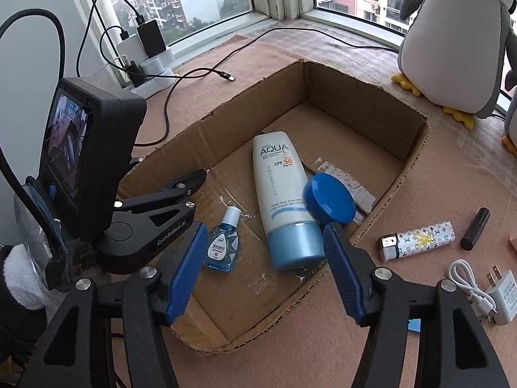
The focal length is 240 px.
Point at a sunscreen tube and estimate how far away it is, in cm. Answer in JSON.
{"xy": [294, 235], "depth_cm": 16.9}
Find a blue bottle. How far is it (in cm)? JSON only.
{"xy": [222, 250], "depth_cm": 17.6}
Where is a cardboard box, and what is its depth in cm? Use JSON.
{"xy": [349, 130], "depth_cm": 26.0}
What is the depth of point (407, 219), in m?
0.192
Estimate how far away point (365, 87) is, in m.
0.218
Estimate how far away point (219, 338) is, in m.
0.144
